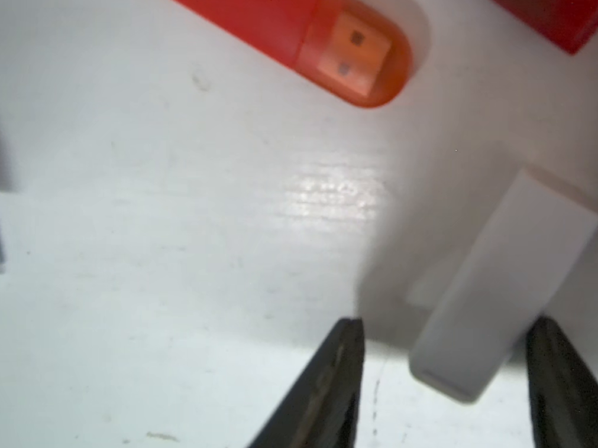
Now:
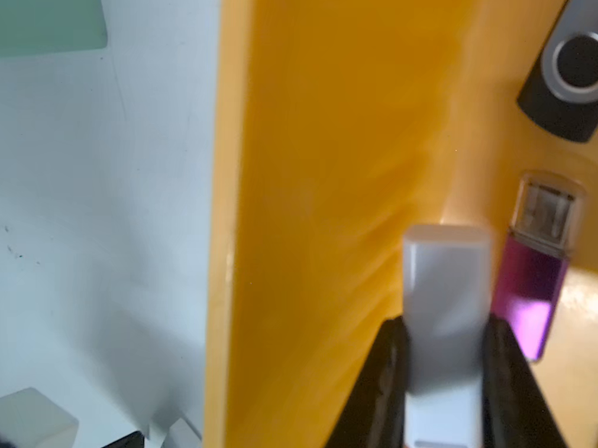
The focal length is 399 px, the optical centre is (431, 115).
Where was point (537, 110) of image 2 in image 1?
moved
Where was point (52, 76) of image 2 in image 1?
out of view
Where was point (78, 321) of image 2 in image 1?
out of view
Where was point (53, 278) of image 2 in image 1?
out of view
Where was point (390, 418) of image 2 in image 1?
on the gripper
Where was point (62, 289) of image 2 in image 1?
out of view
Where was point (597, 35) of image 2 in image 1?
moved
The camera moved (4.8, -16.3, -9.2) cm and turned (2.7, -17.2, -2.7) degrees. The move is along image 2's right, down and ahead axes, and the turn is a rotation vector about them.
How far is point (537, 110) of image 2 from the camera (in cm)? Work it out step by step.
In image 1: it moved, so can't triangulate
Estimated depth ~ 9.2 cm
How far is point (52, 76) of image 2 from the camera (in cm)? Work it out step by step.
In image 1: out of view, so can't triangulate
Estimated depth ~ 19.7 cm
